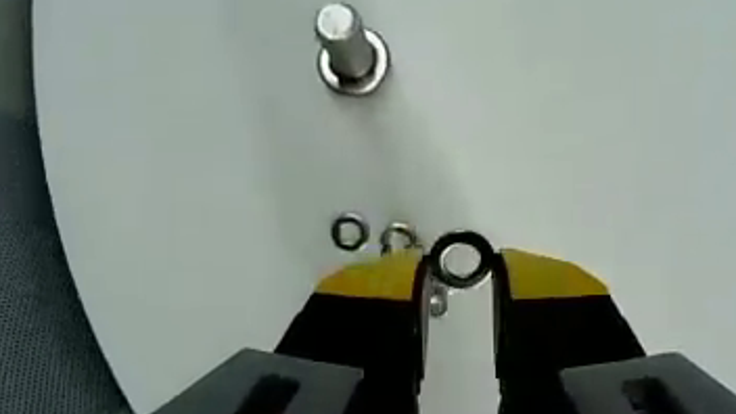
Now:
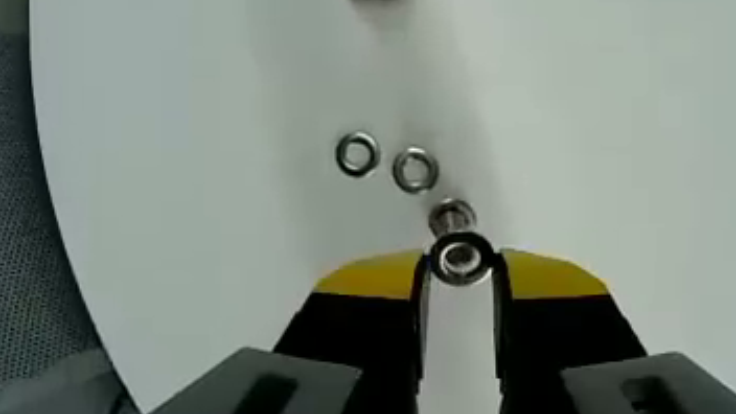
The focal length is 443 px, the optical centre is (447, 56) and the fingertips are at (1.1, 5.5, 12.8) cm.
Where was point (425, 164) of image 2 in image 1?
[407, 236]
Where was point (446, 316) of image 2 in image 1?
[446, 323]
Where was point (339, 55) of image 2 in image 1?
[325, 149]
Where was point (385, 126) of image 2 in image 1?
[372, 208]
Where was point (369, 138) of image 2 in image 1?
[358, 217]
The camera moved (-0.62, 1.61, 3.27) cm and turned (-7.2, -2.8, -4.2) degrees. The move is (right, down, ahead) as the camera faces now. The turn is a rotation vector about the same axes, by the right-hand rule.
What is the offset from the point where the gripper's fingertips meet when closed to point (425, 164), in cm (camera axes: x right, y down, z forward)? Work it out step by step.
Same point in image 1: (407, 236)
Lens distortion: small
With the camera's turn undone = (407, 236) rotated by (7.2, 2.8, 4.2) degrees = (419, 171)
Parallax in y = 171 - 164 = 7 px, too small to triangulate
Depth: about 18.4 cm
Right of the camera = (x - centre x) * depth / focal length = (425 - 447) * 18.4 / 443 = -0.9 cm
Down from the camera = (y - centre y) * depth / focal length = (164 - 56) * 18.4 / 443 = 4.5 cm
From the fingertips = (right, down, depth) - fingertips = (-0.9, 4.5, 18.4) - (1.1, 5.5, 12.8) = (-2.0, -1.0, 5.6) cm
Would the fingertips close on that exact spot? no
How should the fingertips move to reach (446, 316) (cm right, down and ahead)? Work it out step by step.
Same point in image 1: (446, 323)
Lens distortion: too large to triangulate
Depth: about 17.1 cm
Right of the camera: about -0.1 cm
Down from the camera: about 11.5 cm
From the fingertips = (right, down, depth) - fingertips = (-0.1, 11.5, 17.1) - (1.1, 5.5, 12.8) = (-1.2, 6.0, 4.3) cm
Would the fingertips close on that exact spot? no
